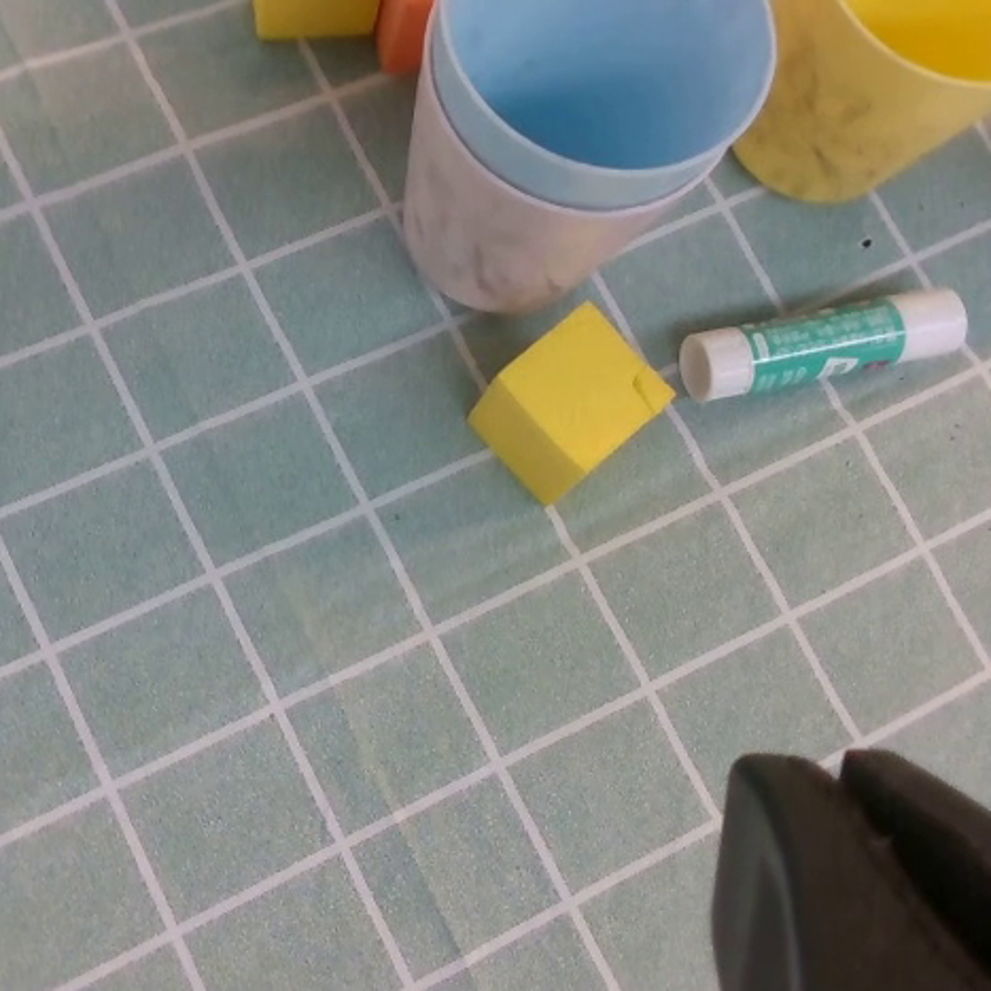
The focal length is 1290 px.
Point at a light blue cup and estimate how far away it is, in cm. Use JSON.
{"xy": [597, 105], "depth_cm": 34.5}
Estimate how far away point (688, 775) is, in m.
0.350
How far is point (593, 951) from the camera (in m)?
0.335
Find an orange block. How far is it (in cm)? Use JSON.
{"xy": [393, 43], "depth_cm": 37.8}
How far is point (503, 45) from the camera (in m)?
0.332
